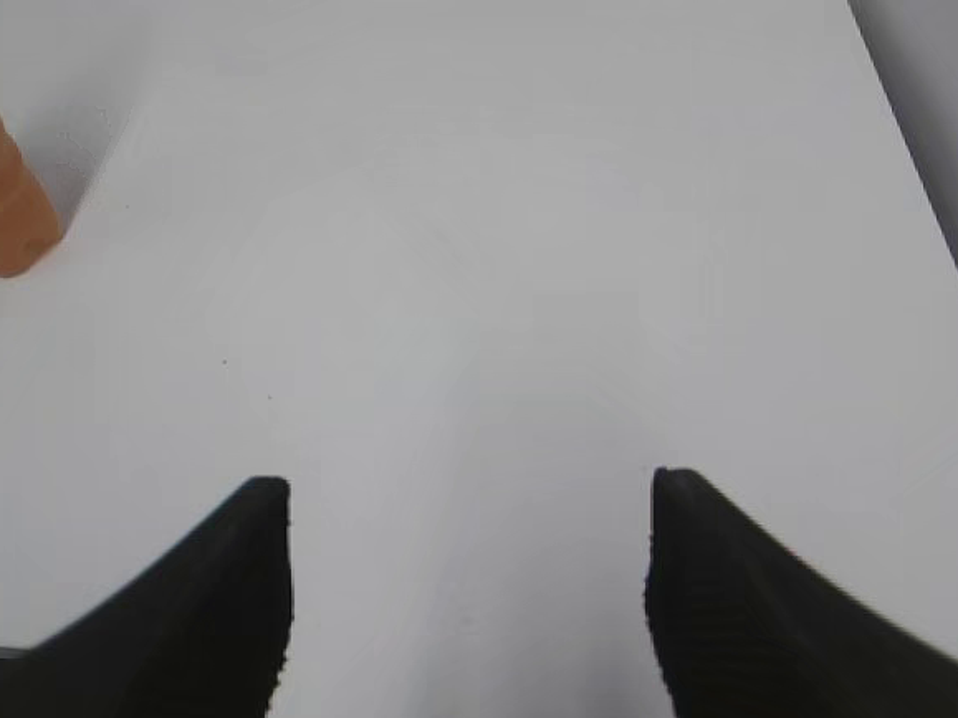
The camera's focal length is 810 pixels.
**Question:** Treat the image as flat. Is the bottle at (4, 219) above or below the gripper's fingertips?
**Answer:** In the image, the bottle at (4, 219) is above the gripper's fingertips.

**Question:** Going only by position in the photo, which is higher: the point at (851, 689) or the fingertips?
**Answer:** In the photo, the fingertips appear higher than the point at (851, 689).

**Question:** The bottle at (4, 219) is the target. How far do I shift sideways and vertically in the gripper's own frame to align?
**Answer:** Aligning the claw with the bottle at (4, 219) in the gripper frame takes 226 mm to the left and 27 mm down.

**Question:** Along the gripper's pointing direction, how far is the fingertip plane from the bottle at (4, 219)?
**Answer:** 303 mm along the approach axis.

